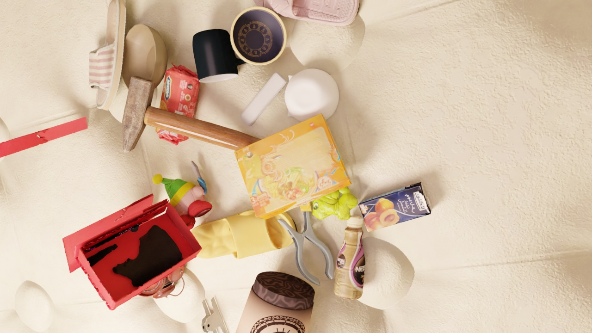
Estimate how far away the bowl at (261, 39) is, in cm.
86.8
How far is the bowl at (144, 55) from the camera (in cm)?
95.5
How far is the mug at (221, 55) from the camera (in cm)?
89.9
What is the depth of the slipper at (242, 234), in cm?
94.0
